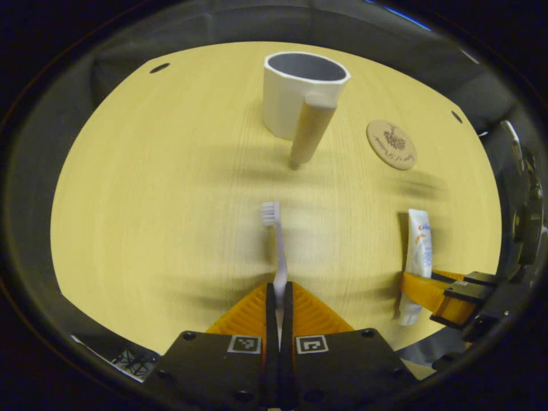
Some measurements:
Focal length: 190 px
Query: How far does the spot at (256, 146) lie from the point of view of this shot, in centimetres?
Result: Around 18.7 centimetres.
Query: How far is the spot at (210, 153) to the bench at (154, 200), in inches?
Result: Roughly 3.3 inches.
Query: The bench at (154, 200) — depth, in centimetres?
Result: It's 16.5 centimetres away.
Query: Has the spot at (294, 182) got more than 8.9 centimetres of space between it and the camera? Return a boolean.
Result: True
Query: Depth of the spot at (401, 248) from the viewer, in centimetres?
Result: I'd say 16.8 centimetres.
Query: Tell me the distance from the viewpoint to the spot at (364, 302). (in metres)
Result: Around 0.153 metres.
